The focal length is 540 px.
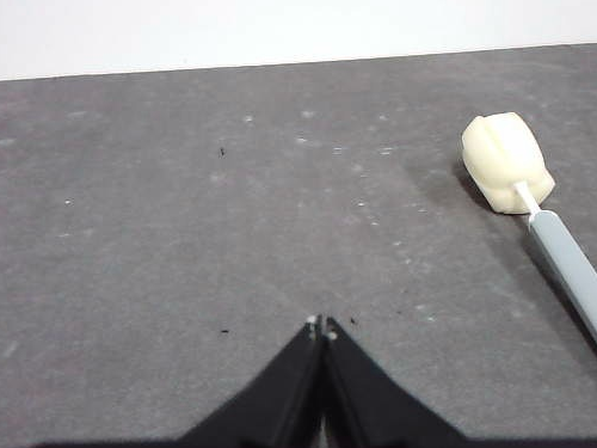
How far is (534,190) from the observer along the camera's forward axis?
389mm

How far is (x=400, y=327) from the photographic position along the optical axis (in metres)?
0.30

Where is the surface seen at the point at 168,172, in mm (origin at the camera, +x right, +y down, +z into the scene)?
(-113, -45, 480)

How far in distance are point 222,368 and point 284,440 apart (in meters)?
0.21

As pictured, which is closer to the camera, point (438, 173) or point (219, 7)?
point (438, 173)

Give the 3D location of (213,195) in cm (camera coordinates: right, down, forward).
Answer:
(-6.9, -2.3, 44.3)

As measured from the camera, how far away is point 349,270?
1.149ft

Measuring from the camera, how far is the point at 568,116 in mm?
564

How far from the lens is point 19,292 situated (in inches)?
13.63

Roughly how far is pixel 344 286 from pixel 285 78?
42.7 cm

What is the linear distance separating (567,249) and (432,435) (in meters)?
0.28

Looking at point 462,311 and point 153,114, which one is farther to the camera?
point 153,114

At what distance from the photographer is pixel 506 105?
23.31 inches

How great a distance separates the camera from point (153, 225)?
408mm

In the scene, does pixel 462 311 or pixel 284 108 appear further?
pixel 284 108

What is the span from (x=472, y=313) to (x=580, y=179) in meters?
0.21

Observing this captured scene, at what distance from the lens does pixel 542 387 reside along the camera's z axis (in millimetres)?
262
